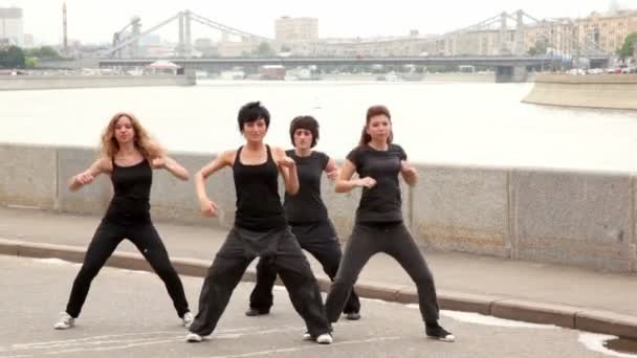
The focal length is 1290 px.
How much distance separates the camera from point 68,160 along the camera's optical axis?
14.0 meters

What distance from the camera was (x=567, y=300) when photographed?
8328 millimetres

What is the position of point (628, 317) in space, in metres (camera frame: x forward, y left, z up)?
(7.65, -1.84, -0.83)

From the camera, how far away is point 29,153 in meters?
14.4

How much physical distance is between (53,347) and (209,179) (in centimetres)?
560

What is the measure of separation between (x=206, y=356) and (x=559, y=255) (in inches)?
158

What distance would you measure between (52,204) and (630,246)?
6.99m

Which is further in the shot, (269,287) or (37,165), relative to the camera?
(37,165)

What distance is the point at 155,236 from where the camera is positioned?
785 cm

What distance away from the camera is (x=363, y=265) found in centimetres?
737

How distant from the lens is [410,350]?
706cm

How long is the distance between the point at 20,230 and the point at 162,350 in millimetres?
5671

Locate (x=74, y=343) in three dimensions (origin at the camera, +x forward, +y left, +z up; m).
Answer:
(7.32, 1.39, -0.94)

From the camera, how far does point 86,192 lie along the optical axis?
1383 cm

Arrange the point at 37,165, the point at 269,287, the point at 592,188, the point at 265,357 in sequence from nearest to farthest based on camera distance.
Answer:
the point at 265,357 → the point at 269,287 → the point at 592,188 → the point at 37,165

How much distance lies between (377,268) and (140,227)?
257 cm

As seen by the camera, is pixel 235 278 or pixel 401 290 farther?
pixel 401 290

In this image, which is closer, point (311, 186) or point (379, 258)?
point (311, 186)

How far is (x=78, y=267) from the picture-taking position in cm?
1058

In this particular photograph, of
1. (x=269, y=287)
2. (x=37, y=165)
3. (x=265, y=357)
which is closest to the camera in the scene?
(x=265, y=357)

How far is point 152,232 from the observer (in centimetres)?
785

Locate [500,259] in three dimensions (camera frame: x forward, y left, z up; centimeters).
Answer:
(1033, -146, -64)

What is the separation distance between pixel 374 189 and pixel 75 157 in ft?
24.1
